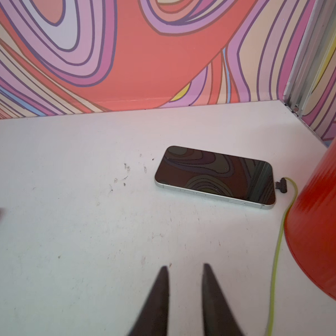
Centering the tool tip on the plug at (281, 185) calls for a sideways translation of 11.7cm to the right.
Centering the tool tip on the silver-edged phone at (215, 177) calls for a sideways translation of 3.4cm to the right.
